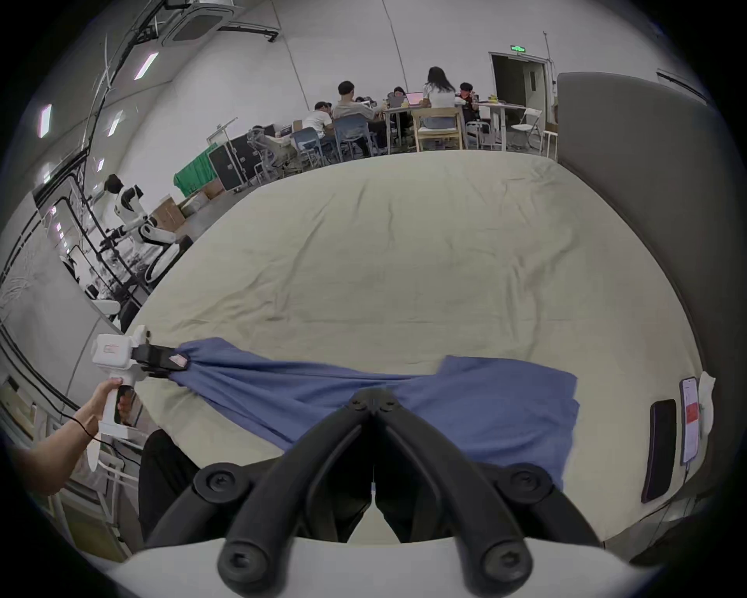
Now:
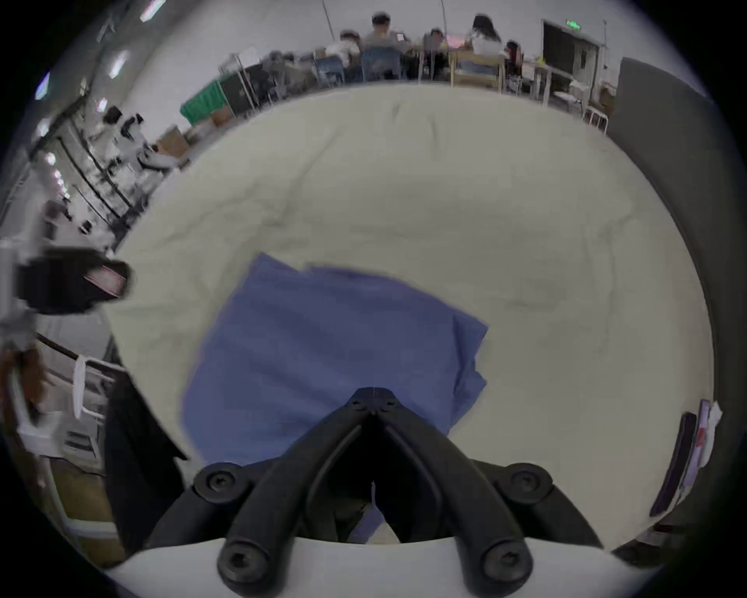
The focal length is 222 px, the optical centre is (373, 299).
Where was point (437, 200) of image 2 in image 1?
[386, 292]
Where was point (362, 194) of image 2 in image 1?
[335, 293]
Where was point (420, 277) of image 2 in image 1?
[373, 352]
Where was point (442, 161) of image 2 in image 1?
[393, 254]
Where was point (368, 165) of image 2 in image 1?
[339, 266]
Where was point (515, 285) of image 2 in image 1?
[440, 347]
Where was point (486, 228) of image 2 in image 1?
[421, 307]
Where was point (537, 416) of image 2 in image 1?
[461, 434]
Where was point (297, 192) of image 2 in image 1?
[290, 292]
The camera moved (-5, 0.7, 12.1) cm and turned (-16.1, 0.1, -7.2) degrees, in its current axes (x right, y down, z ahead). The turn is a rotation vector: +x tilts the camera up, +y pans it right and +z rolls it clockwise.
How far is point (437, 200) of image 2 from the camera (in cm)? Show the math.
Match in image 1: (386, 292)
Lens distortion: too large to triangulate
Depth: about 26.1 cm
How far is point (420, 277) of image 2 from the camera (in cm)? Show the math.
Match in image 1: (373, 352)
Lens distortion: small
With the camera's turn undone = (373, 352) rotated by (16.1, -0.1, 7.2) degrees = (370, 288)
Parallax in x = 370 - 420 = -50 px
Pixels from centre = 370 - 373 = -3 px
Depth = (focal length * move right - pixels from centre * move ahead) / parallax = (222 * (-5) - (-3) * 12.1) / (-50) = (-1110 - (-36.3)) / (-50) = -1073.7 / (-50) = 21.5 cm
